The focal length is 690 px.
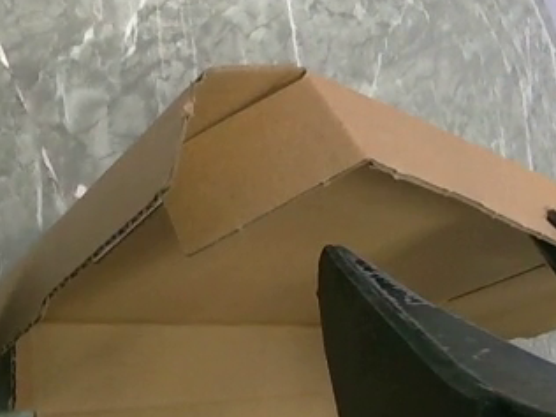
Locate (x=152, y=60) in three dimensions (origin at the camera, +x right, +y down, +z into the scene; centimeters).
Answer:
(-5.4, -6.3, 28.7)

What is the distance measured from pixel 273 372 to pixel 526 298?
0.408 ft

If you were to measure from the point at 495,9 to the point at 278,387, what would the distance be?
42.1 centimetres

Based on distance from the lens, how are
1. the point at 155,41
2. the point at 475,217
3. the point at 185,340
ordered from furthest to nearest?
1. the point at 155,41
2. the point at 185,340
3. the point at 475,217

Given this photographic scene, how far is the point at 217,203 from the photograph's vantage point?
146 millimetres

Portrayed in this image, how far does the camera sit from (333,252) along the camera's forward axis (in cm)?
14.5

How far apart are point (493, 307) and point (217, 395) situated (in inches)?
5.71

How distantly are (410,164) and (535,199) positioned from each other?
0.241 ft

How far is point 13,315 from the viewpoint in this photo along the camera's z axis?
0.185 metres

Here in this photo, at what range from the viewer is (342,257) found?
0.139 meters

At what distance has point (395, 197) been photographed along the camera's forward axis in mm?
211

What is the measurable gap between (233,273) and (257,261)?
0.010 meters

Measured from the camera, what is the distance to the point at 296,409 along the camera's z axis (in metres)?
0.305

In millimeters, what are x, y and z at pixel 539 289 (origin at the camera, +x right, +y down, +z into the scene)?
(115, 36, 327)

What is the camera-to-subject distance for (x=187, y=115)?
140 millimetres

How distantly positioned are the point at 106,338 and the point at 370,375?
14.8 cm

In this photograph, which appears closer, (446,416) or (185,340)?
(446,416)

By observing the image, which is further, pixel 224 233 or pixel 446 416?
pixel 224 233

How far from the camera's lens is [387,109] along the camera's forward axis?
0.568 feet

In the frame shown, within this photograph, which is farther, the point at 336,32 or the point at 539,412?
the point at 336,32

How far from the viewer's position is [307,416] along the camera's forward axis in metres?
0.310

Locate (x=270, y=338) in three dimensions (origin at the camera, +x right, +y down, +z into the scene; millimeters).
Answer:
(-4, 56, 302)

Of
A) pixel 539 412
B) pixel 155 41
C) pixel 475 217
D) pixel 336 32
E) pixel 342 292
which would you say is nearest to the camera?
pixel 539 412
